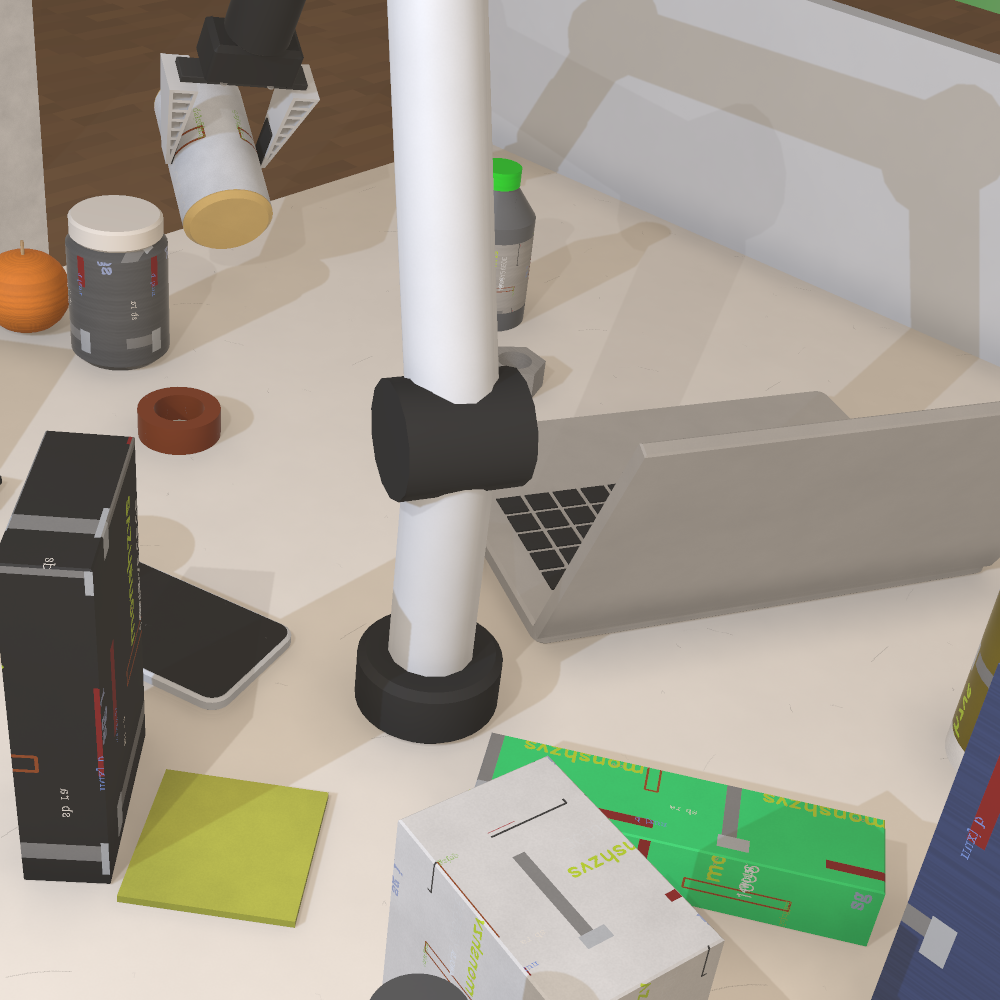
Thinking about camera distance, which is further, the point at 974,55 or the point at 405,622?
the point at 974,55

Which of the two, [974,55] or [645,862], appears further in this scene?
[974,55]

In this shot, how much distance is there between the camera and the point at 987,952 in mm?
582

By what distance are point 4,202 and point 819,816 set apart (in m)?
1.58

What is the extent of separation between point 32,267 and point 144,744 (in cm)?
42.6

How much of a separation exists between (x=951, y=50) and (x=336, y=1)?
3550 mm

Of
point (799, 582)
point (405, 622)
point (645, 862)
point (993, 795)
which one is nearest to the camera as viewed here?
point (645, 862)

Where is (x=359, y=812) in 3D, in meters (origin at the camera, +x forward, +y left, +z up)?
(0.739, 0.068, -0.151)

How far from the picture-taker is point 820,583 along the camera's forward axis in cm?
89.8

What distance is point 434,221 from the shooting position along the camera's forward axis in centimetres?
66.9

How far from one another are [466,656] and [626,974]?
0.31 metres

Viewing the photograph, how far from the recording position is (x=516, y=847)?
0.52 meters

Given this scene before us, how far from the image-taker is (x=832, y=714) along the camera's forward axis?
0.83 m

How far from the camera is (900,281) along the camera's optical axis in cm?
122.3

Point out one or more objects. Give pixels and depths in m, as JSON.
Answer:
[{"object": "box", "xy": [731, 841], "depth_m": 0.699}]

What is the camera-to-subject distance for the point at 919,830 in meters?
0.77

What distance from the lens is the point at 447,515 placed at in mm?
717

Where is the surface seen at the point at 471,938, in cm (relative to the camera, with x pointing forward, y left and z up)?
(50.1, 0.9, -14.3)
